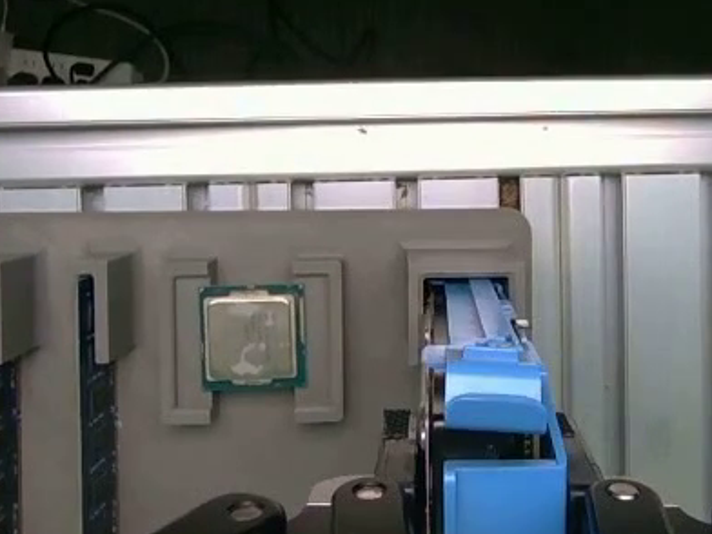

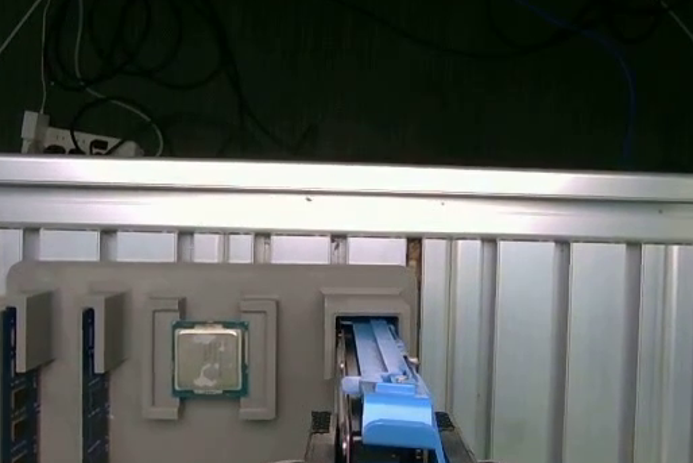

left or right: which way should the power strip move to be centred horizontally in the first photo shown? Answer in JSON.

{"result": "right"}

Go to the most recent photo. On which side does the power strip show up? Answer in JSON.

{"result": "left"}

